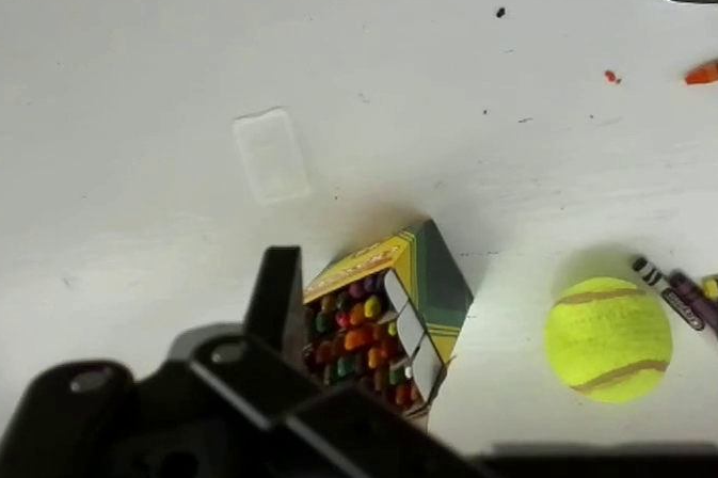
Input: Test: the fuzzy yellow-green tennis ball at [606, 332] width greater than 90 mm?
Output: no
